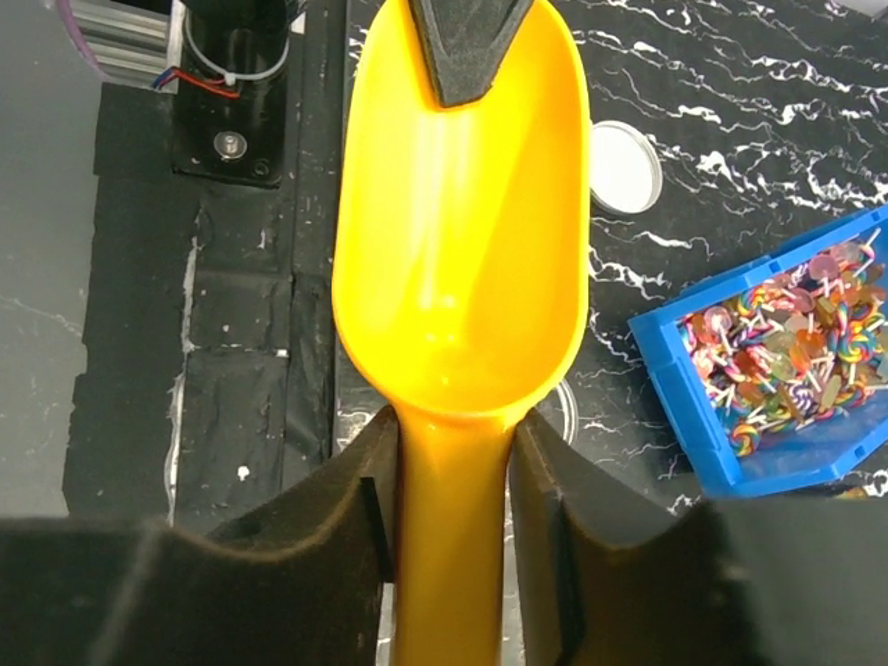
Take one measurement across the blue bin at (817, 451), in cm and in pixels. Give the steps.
True size ≈ 15.5 cm
Edge pixels: (760, 258), (856, 463)
Apparent size = √((856 - 760)² + (463 - 258)²) = 226 px
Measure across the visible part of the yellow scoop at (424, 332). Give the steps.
True size ≈ 5.5 cm
Edge pixels: (339, 331), (582, 334)
Apparent size = √((582 - 339)² + (334 - 331)²) = 243 px
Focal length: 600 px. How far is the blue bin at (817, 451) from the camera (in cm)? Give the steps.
Depth = focal length · true size / apparent size = 600 · 15.5 / 226 = 41.2 cm
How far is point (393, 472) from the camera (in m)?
0.110
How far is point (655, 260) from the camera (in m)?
0.525
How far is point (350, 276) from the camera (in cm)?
14.1
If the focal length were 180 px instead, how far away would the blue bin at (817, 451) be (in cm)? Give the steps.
Depth = focal length · true size / apparent size = 180 · 15.5 / 226 = 12.3 cm
